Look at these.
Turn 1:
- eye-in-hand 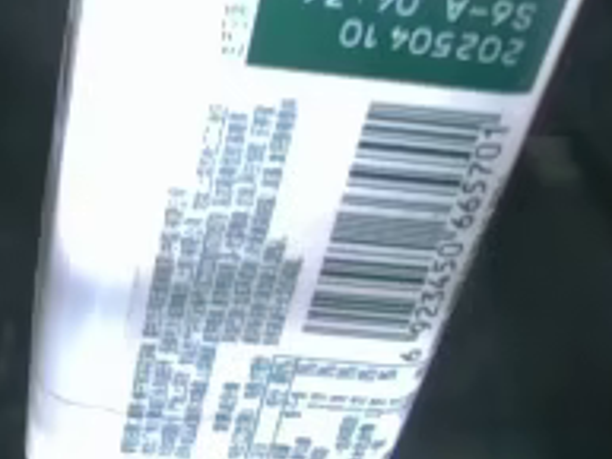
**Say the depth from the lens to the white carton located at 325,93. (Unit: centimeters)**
8.6

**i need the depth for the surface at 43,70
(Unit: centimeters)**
12.6

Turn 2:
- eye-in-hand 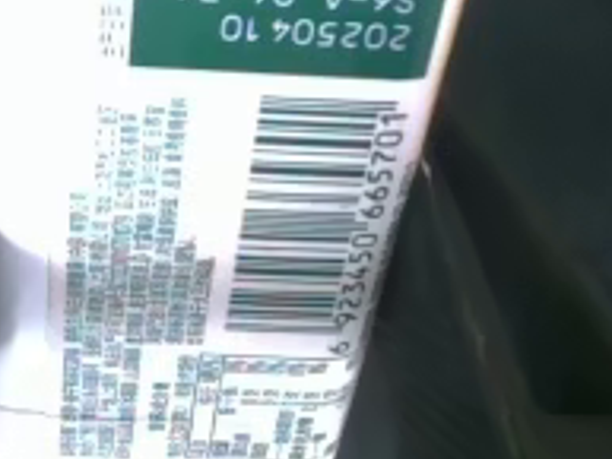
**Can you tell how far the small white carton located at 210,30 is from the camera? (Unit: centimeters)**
9.2

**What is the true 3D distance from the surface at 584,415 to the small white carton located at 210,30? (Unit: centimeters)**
4.6

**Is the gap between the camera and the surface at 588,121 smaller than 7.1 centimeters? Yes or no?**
no

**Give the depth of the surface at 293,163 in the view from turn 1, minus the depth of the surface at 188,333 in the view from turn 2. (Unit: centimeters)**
-2.6

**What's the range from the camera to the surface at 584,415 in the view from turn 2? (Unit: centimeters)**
9.5

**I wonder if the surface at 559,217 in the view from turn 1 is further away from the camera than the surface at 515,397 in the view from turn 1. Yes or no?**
no

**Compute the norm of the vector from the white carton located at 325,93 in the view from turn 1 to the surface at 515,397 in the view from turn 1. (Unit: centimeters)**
10.1

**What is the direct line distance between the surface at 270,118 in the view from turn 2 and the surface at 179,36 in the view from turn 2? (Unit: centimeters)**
1.3

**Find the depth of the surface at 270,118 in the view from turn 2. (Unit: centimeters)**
9.9

